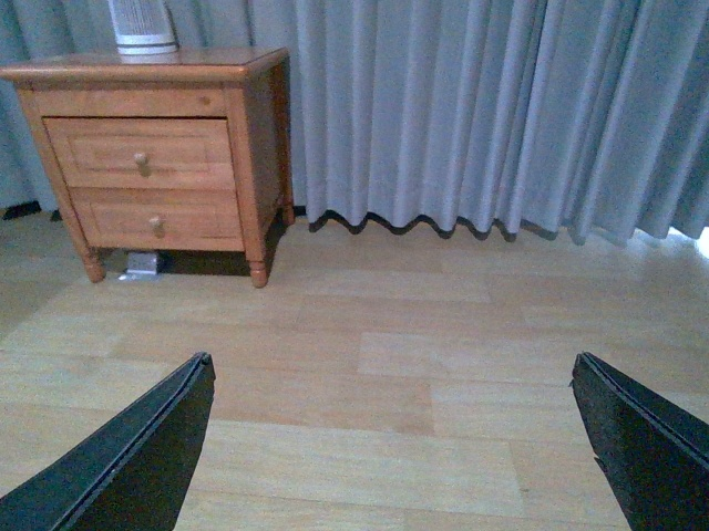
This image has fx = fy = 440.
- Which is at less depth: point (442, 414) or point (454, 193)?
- Checking point (442, 414) against point (454, 193), the one with less depth is point (442, 414).
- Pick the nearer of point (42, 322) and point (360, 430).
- Point (42, 322) and point (360, 430) differ in depth, and the closer of them is point (360, 430).
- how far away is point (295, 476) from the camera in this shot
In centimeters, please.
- The depth of point (295, 476) is 65.9 centimeters.
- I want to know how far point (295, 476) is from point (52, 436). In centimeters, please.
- Measured point to point, point (295, 476) and point (52, 436) are 41.5 centimeters apart.
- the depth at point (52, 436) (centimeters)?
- In camera coordinates, point (52, 436) has a depth of 72.1 centimeters.
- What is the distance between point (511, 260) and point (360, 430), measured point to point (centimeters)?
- The estimated distance from point (360, 430) to point (511, 260) is 68.9 centimeters.
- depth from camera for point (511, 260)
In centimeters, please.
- Measured from the camera, point (511, 260) is 119.9 centimeters away.
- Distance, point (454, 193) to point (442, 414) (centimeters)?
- The Euclidean distance from point (454, 193) to point (442, 414) measures 50.9 centimeters.
